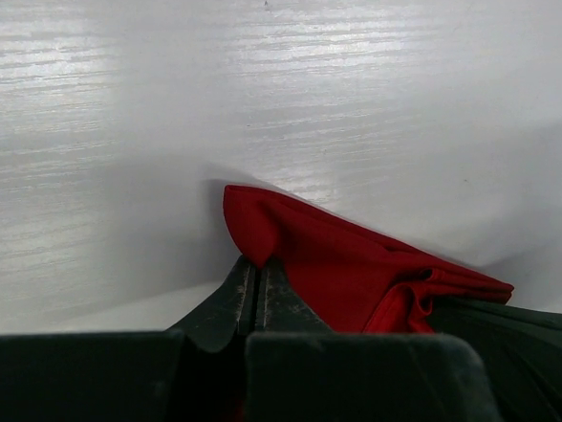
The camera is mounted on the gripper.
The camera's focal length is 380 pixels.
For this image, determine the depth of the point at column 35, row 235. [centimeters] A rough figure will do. I'd estimate 12 centimeters.
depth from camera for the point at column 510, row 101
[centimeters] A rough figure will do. It's 16 centimeters away.
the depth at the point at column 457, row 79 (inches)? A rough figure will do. 6 inches.
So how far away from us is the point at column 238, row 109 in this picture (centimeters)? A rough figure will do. Close to 12 centimeters.
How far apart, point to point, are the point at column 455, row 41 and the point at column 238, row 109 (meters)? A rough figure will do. approx 0.08 meters
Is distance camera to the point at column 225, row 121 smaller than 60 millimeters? no
